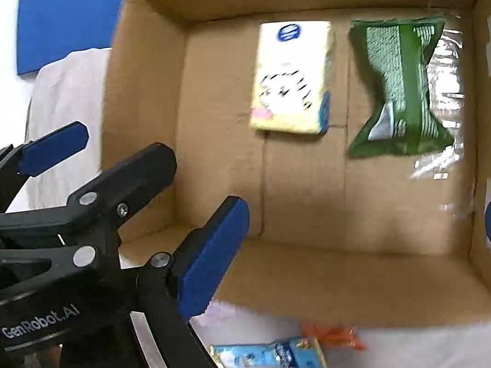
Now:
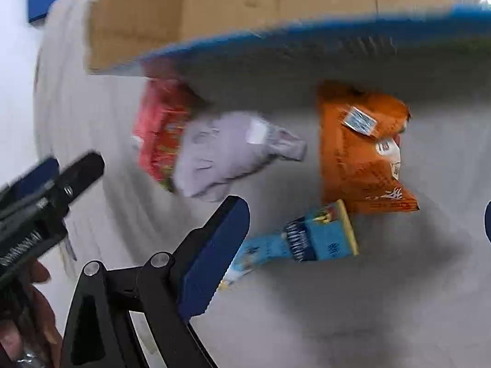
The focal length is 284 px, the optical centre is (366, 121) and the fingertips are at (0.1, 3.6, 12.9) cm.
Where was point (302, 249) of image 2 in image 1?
[287, 361]
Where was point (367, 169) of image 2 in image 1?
[331, 330]
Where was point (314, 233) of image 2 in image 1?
[296, 353]
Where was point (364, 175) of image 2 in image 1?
[329, 332]
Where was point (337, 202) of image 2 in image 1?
[312, 337]
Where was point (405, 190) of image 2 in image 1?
[359, 343]
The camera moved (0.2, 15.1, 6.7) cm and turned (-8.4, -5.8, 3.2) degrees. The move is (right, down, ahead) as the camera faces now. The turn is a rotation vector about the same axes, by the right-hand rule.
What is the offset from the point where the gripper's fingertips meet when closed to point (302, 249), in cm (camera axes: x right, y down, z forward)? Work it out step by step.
In image 1: (287, 361)
Lens distortion: too large to triangulate
Depth ≈ 22.1 cm
Right of the camera ≈ -5.6 cm
Down from the camera ≈ 11.0 cm
Offset = (right, down, depth) - fingertips = (-5.6, 11.0, 22.1) - (0.1, 3.6, 12.9) = (-5.7, 7.4, 9.2) cm
Between the fingers? no
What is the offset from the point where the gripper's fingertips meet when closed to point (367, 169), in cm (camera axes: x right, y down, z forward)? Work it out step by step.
In image 1: (331, 330)
Lens distortion: too large to triangulate
Depth ≈ 22.0 cm
Right of the camera = (x - centre x) × depth / focal length = (367 - 366) × 22.0 / 284 = 0.1 cm
Down from the camera = (y - centre y) × depth / focal length = (169 - 121) × 22.0 / 284 = 3.7 cm
Offset = (right, down, depth) - fingertips = (0.1, 3.7, 22.0) - (0.1, 3.6, 12.9) = (0.0, 0.1, 9.1) cm
Between the fingers? no
